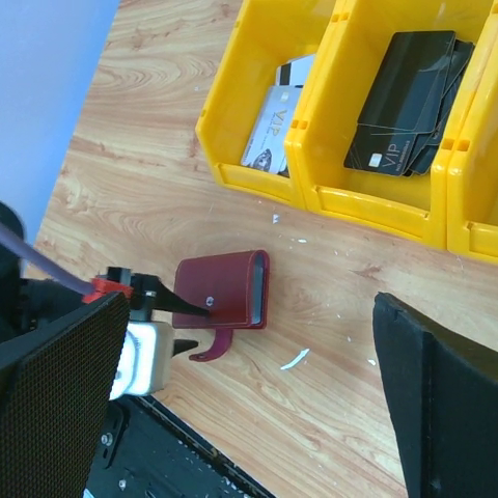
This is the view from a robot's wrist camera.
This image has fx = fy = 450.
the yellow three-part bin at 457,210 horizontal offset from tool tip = 0.12 m right
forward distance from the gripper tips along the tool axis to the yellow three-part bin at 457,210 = 0.11 m
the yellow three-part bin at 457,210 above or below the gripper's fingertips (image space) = above
